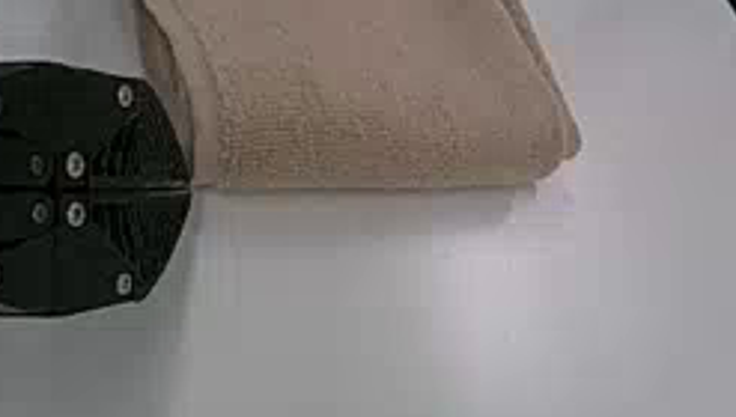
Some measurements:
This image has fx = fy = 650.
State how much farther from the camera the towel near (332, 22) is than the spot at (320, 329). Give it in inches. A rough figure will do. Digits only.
2
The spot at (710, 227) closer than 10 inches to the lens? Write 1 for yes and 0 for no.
0
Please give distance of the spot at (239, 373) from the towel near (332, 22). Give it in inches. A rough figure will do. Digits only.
6
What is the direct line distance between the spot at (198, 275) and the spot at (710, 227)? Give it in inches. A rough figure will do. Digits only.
12
